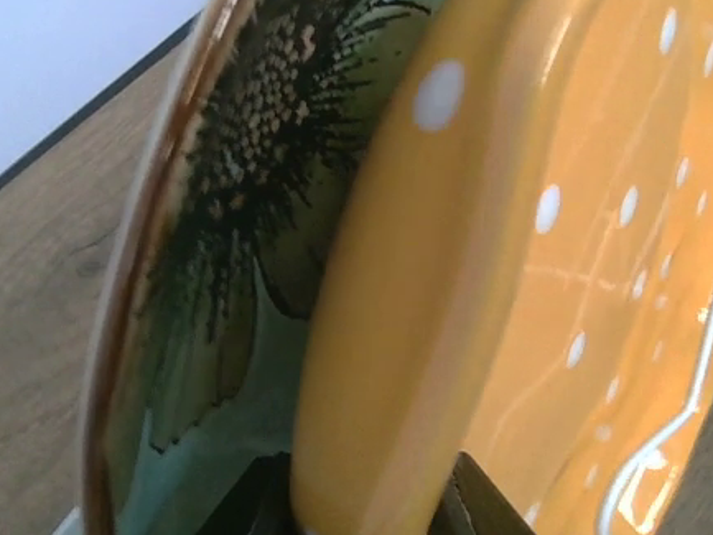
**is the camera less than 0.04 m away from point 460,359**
no

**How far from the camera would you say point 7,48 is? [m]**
0.359 m or so.

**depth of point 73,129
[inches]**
Around 15.2 in.

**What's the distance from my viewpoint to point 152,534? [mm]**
Roughly 83 mm from the viewpoint.

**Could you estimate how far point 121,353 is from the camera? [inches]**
I'd estimate 2.6 in.

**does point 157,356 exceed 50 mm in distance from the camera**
yes

